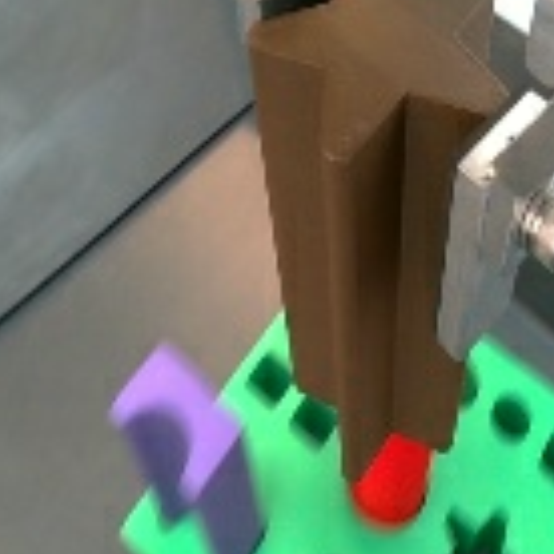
camera depth of the spot at pixel <523, 483> ... 380 millimeters
viewer distance to the spot at pixel <431, 479> ... 387 millimeters
the spot at pixel <38, 327> vs the spot at pixel <142, 443> farther ... The spot at pixel <38, 327>
Euclidean distance the spot at pixel <523, 483> to the spot at pixel <142, 443> ... 235 millimeters
depth of the spot at pixel <367, 391> ... 155 millimeters
the spot at pixel <182, 142> vs the spot at pixel <198, 467> nearer camera ... The spot at pixel <198, 467>
measured distance the spot at pixel <182, 142> to the spot at pixel <38, 327> ... 182 millimeters
